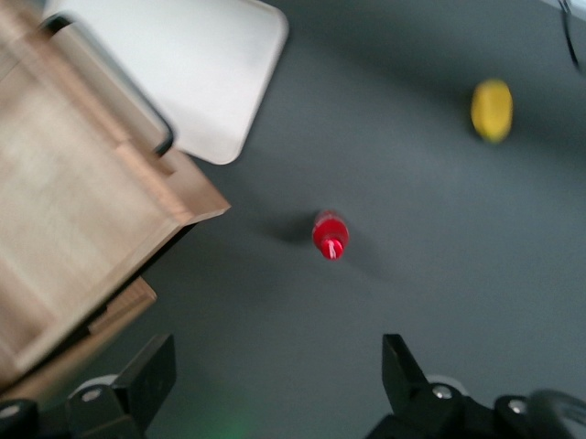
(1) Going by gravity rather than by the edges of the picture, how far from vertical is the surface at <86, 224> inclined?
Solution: 83 degrees
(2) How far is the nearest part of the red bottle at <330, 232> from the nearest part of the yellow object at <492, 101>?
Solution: 25 cm
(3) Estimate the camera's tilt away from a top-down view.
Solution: 10 degrees
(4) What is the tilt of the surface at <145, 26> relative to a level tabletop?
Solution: 0 degrees
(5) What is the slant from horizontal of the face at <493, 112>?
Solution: 3 degrees
